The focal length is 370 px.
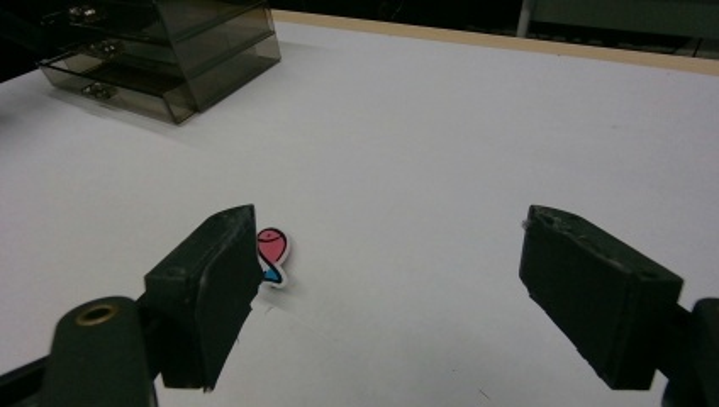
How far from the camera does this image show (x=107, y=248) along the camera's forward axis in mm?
248

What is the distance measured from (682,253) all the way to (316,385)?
213mm

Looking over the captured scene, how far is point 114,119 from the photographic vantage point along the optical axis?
1.230 ft

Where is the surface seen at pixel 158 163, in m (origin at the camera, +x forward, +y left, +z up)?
(0.313, 0.171, 0.033)

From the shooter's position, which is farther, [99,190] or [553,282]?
[99,190]

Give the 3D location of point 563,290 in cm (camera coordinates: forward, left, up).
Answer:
(8.1, -4.5, -2.0)

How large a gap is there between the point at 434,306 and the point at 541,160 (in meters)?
0.150

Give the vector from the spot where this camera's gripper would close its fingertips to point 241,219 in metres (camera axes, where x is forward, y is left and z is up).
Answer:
(-0.028, 0.036, 0.003)

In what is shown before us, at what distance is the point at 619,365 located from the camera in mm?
69

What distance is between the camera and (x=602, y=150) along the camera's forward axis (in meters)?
0.275

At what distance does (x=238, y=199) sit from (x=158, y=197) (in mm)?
66

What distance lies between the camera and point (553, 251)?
0.083 meters

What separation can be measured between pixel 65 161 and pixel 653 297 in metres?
0.414

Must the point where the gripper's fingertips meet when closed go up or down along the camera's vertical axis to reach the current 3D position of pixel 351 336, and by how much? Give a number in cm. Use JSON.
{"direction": "down", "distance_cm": 6.2}

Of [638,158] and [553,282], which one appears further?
[638,158]

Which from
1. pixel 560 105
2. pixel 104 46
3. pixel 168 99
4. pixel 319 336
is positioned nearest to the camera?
pixel 319 336

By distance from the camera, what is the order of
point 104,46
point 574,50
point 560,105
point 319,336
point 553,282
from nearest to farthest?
point 553,282, point 319,336, point 560,105, point 104,46, point 574,50

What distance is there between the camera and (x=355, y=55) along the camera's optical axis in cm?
43.4

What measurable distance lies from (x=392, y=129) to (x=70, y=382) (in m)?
0.291

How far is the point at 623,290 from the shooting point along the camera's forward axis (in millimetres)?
66

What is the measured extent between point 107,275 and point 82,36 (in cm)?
30.5

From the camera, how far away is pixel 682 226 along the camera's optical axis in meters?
0.219

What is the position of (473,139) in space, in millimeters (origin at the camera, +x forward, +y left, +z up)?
(297, -93, 51)

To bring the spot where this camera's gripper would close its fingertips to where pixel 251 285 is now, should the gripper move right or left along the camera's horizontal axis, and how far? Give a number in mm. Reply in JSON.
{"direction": "left", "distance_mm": 35}

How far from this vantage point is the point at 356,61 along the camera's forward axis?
0.421m

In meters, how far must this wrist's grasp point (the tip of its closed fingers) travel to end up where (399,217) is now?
0.133

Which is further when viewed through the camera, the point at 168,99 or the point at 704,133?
the point at 168,99
